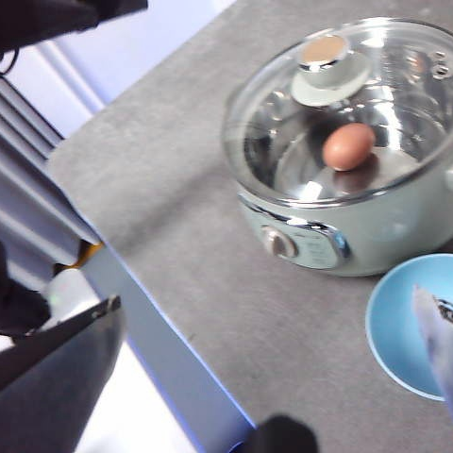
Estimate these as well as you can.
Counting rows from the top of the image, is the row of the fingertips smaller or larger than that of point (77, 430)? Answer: smaller
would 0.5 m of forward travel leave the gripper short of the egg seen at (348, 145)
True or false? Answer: false
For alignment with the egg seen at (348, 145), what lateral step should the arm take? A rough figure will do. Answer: right by 0.08 m
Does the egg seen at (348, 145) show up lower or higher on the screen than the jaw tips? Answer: higher
